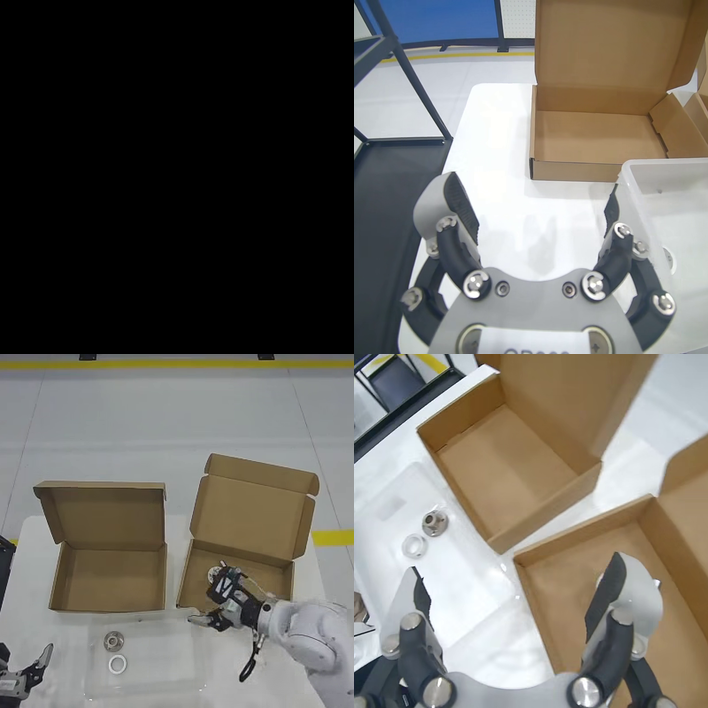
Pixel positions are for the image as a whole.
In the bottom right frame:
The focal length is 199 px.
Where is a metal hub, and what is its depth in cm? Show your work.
Position in the image: (434, 524)
Endpoints: (435, 509), (435, 536)
Size in the image = 536 − 509 = 27 px
Actual size ≈ 5.4 cm
Distance from the camera = focal length × actual size ÷ size in the image = 199 × 5.4 ÷ 27 = 39.8 cm
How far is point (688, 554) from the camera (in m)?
0.242
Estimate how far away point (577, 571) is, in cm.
31.8
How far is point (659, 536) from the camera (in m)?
0.283
